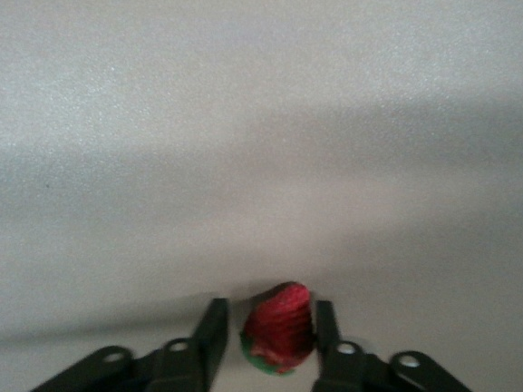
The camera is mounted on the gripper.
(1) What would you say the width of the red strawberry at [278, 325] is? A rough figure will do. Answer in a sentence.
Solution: From the image, the width of the red strawberry at [278, 325] is estimated at 0.03 metres.
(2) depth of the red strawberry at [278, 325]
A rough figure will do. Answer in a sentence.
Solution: The range from the camera to the red strawberry at [278, 325] is 0.15 metres.
